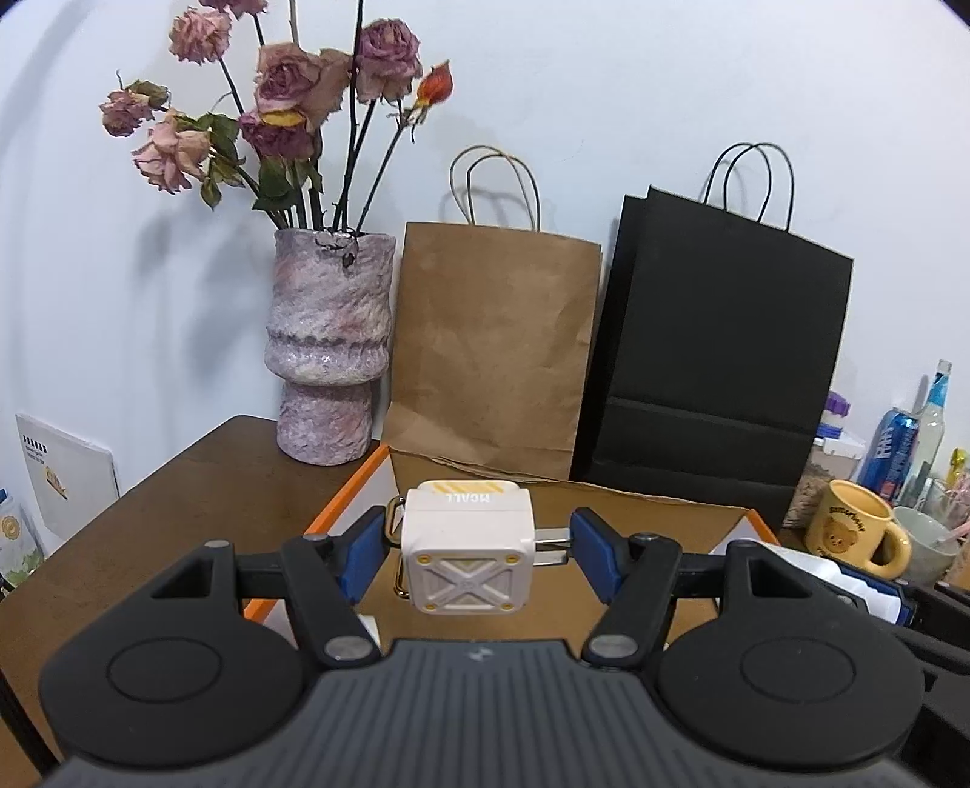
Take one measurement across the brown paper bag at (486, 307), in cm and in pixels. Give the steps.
True span ≈ 20.5 cm
Opposite edges: (398, 294), (592, 323)
Span in the image = √((592 − 398)² + (323 − 294)²) = 196 px
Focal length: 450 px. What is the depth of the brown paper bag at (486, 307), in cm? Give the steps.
Depth = focal length × true span / span in the image = 450 × 20.5 / 196 = 47.1 cm
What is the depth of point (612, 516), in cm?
36.5
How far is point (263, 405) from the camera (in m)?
0.567
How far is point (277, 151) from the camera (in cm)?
29.7
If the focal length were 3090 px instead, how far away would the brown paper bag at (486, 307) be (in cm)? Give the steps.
Depth = focal length × true span / span in the image = 3090 × 20.5 / 196 = 323.2 cm
